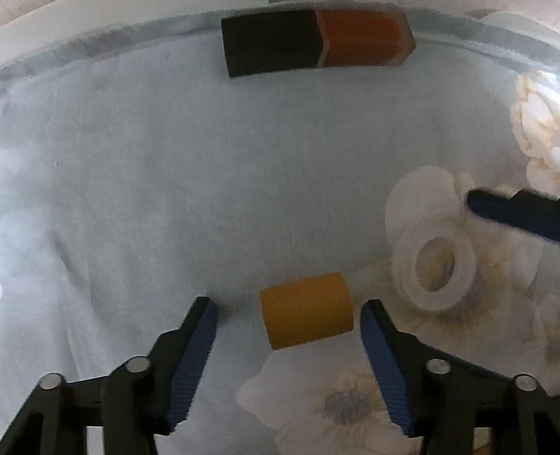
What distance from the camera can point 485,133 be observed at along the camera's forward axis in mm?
122

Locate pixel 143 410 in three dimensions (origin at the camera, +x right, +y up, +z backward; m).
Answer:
(-0.032, -0.041, -0.058)

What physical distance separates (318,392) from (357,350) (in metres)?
0.024

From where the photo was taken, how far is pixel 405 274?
0.120 metres

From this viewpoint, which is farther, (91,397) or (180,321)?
(180,321)

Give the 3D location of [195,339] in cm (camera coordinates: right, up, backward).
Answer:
(-2.7, -3.6, -9.5)

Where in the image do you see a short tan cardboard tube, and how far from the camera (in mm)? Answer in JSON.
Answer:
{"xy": [305, 310], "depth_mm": 102}

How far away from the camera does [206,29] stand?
116 millimetres

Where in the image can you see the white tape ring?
(439, 271)

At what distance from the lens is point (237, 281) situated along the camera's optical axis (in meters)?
0.117

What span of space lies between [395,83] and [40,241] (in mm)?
171

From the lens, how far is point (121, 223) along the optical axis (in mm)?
114

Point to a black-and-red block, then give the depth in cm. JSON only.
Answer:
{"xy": [314, 42], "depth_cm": 10.7}

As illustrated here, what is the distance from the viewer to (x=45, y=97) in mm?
111

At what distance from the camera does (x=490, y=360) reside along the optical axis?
0.400 ft

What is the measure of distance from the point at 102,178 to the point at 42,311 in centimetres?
6.9

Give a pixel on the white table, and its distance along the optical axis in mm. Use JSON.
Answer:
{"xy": [110, 9], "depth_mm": 106}

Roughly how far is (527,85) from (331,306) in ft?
0.535

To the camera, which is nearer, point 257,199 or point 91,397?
point 91,397

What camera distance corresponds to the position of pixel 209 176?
0.381 feet
